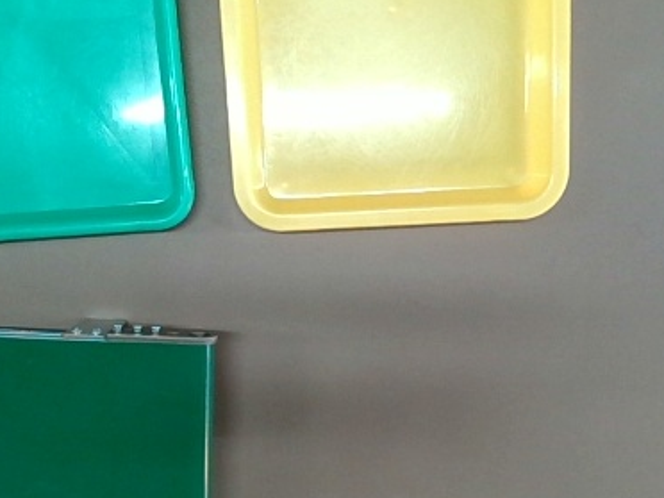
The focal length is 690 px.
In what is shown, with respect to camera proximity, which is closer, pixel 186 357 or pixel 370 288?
pixel 186 357

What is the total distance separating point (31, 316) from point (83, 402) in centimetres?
10.7

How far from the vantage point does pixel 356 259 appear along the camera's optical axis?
1.905ft

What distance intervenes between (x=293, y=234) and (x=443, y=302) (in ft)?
0.456

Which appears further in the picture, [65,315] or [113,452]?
[65,315]

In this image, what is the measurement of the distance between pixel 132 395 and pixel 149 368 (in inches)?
0.98

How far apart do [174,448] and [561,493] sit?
0.345 m

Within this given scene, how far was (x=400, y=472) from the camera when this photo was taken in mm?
599

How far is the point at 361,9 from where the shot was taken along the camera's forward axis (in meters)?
0.561

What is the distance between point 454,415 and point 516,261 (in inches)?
5.64

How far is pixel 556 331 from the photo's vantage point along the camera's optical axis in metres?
0.590

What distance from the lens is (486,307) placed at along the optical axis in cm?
58.7

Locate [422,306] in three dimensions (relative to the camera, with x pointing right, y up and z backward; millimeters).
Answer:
(76, -49, -586)

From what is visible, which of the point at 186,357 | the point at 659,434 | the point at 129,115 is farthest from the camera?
the point at 659,434

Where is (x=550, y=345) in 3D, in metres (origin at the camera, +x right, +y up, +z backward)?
(0.188, -0.083, -0.592)

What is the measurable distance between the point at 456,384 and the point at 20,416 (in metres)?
0.355

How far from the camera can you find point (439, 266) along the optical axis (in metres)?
0.583

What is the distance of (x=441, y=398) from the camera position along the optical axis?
1.948 ft

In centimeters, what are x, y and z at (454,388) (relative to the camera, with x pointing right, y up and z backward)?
(10.6, -12.1, -59.3)

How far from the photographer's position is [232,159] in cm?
55.2

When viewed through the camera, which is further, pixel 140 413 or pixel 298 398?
pixel 298 398

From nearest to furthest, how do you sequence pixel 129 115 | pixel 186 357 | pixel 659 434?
pixel 186 357, pixel 129 115, pixel 659 434

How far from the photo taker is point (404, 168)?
1.886 ft
